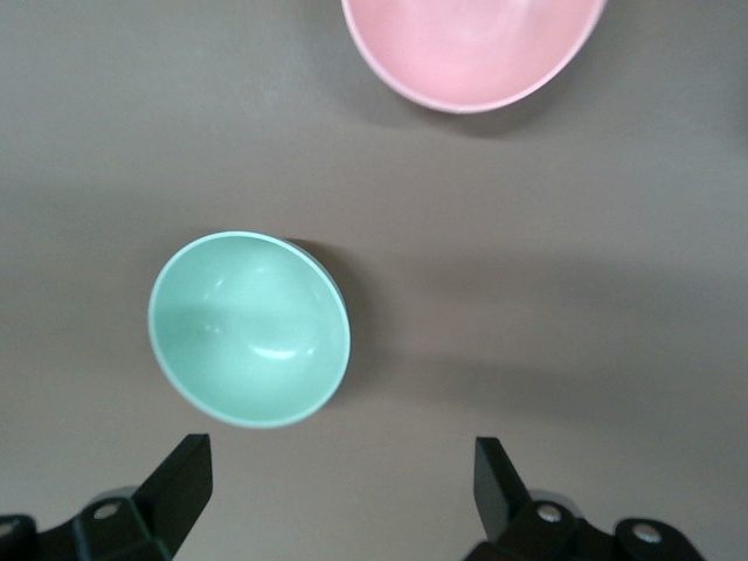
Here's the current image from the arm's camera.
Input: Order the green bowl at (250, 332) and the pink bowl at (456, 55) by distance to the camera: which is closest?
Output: the pink bowl
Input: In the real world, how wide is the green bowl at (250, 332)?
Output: 13.3cm
